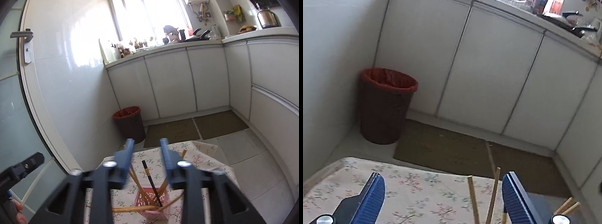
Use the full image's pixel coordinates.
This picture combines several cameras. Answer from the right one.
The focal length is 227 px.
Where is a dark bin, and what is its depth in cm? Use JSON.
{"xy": [387, 104], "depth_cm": 92.5}
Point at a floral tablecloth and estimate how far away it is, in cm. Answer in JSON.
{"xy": [408, 211], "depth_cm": 43.9}
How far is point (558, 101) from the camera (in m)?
1.19
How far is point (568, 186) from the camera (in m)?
1.14
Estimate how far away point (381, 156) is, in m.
0.96
